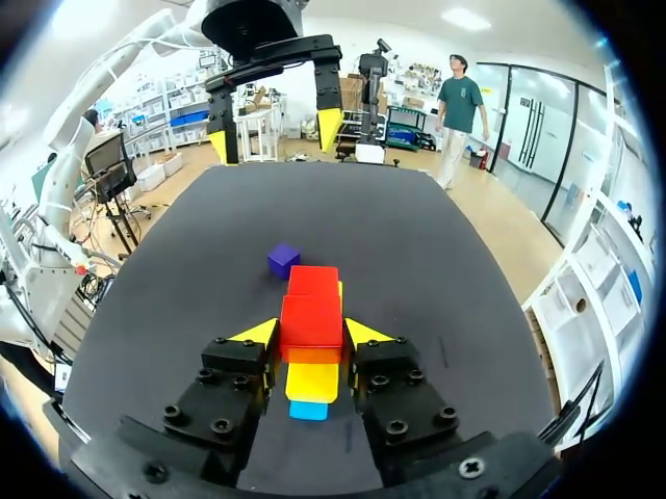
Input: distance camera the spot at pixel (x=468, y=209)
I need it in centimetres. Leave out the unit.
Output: 197.1
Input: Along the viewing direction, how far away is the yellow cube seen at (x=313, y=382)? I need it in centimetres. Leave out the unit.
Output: 11.0
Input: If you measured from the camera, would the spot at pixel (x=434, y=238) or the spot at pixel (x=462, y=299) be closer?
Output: spot at pixel (x=462, y=299)
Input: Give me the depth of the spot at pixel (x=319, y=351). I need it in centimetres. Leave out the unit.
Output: 9.2
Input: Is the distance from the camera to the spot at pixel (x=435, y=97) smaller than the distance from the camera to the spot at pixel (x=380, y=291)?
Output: No.
